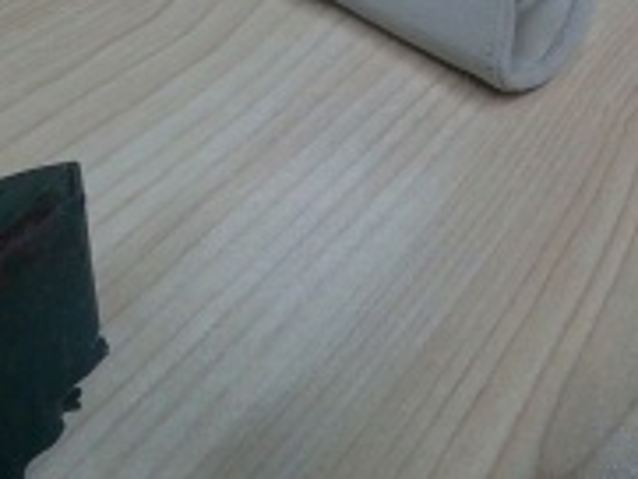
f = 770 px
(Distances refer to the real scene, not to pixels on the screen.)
<question>How far would I have to move to get from the point at 100,195 to the point at 206,294 in a straight line? Tell me briefly.</question>
<answer>3 cm or so.</answer>
<question>I want to know how far the point at 586,332 is from the point at 452,420. Tell me briefly.</question>
<answer>Straight line: 3 cm.</answer>
<question>Depth comparison between the point at 452,420 and the point at 424,174: which is farther? Answer in a sentence.</question>
<answer>The point at 424,174 is further.</answer>
<question>Tell me how far into the scene the point at 100,195 sits, measured from the camera. Answer in a sentence.</question>
<answer>That's 15 cm.</answer>
<question>What's the camera depth reading for the point at 586,332? Tell me briefly.</question>
<answer>14 cm or so.</answer>
<question>The point at 206,294 is how far from the camera? Tell me briefly.</question>
<answer>Looks like 14 cm.</answer>
<question>Let me know the depth of the point at 118,61. Answer in a sentence.</question>
<answer>I'd say 17 cm.</answer>
<question>How far into the scene is the point at 86,1, counting from the camera? Answer in a sentence.</question>
<answer>It's roughly 19 cm from the lens.</answer>
